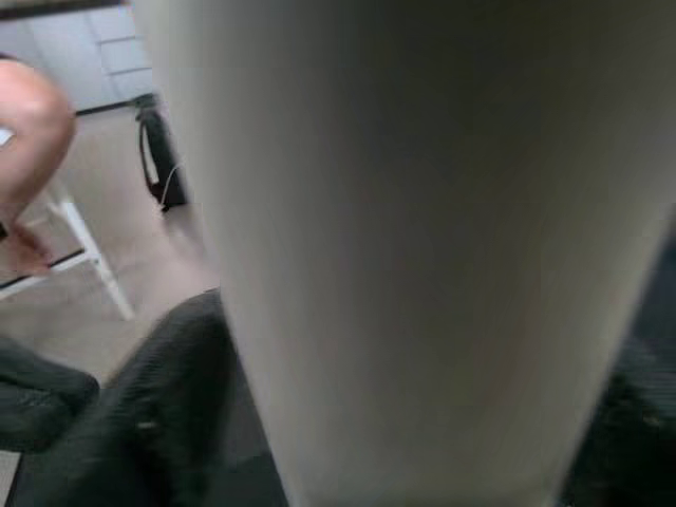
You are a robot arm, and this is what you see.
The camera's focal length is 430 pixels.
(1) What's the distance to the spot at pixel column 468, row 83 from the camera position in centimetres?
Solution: 4.7
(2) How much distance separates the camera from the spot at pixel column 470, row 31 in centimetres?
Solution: 4.5
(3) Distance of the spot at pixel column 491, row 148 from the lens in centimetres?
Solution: 4.8
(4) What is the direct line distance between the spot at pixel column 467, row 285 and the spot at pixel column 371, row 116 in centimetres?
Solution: 2.5
